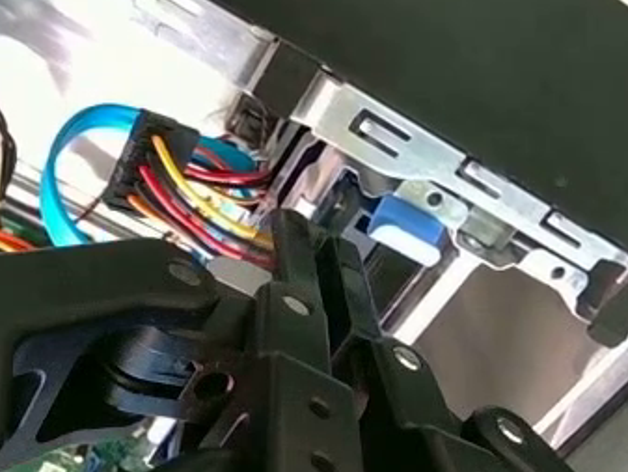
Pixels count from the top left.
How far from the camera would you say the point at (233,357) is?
The camera sees the point at (233,357) at a depth of 11.3 cm.
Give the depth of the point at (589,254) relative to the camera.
The camera is separated from the point at (589,254) by 16.3 cm.
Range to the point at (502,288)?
The point at (502,288) lies at roughly 27.4 cm from the camera.
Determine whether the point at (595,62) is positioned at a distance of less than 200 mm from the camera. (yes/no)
Yes.
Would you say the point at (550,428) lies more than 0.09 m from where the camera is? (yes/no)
Yes.
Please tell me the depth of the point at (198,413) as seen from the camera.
The point at (198,413) sits 10.8 cm from the camera.
